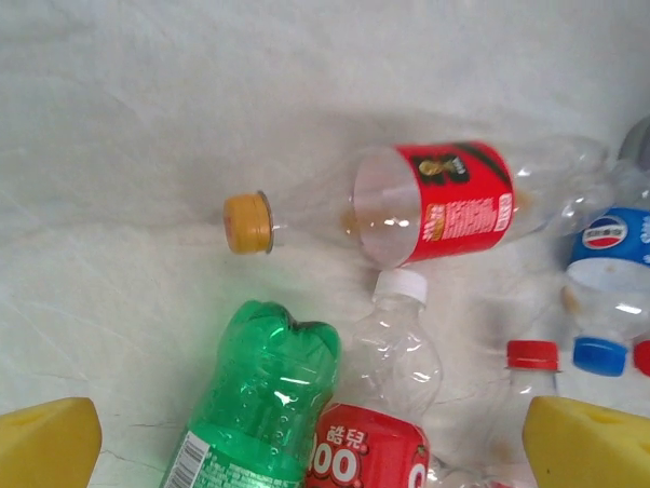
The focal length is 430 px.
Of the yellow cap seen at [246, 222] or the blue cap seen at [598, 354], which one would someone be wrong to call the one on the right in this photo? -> the yellow cap
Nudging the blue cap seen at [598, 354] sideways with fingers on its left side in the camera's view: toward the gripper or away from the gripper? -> away from the gripper
